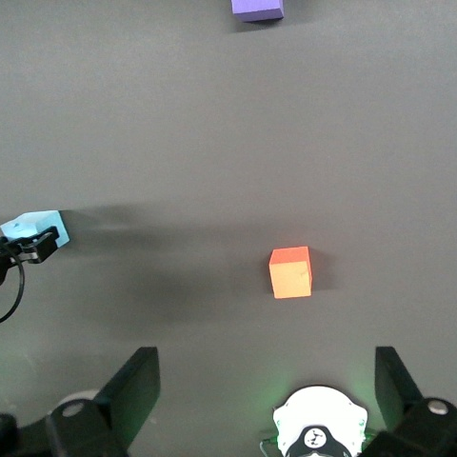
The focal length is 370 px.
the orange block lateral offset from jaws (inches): 0.9 right
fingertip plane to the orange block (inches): 16.7
